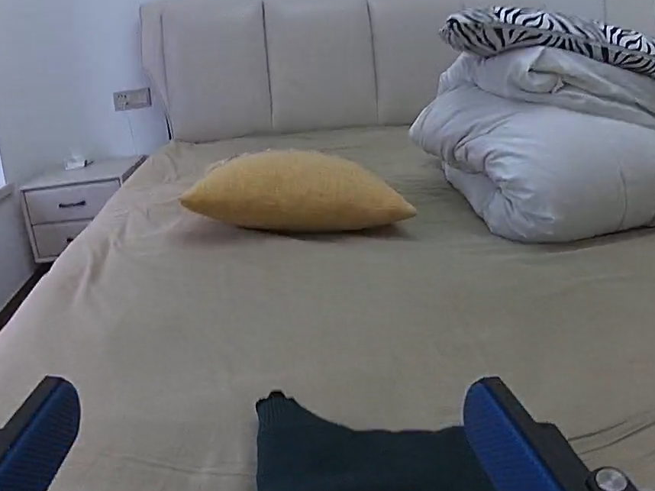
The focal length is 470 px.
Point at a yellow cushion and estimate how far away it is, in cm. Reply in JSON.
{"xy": [300, 192], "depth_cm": 81.2}
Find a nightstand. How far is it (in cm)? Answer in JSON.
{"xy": [71, 203], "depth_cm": 182.5}
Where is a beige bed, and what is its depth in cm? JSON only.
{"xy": [346, 310], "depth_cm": 59.7}
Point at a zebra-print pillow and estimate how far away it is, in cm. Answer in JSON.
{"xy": [575, 39], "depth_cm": 66.6}
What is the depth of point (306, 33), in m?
1.806
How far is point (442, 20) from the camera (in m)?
1.729
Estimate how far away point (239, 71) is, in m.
1.886
